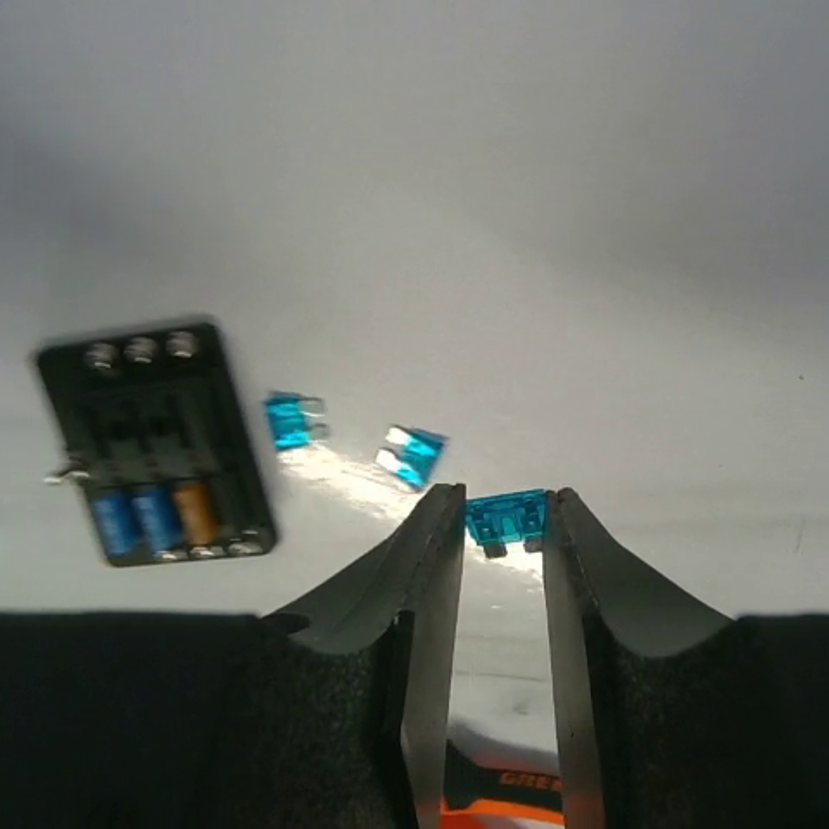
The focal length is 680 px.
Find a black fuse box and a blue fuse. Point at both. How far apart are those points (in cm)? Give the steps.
Black fuse box: pixel (159, 453), depth ≈ 21.7 cm
Blue fuse: pixel (498, 518), depth ≈ 14.5 cm
Offset in the image plane ≈ 11.1 cm
Depth offset = 21.7 − 14.5 = 7.2 cm
Distance = √(offset in the image plane² + depth offset²) = √(11.1² + 7.2²) = 13.2 cm
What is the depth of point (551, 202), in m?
0.196
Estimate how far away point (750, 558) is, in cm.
22.7
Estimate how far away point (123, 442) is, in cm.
21.7
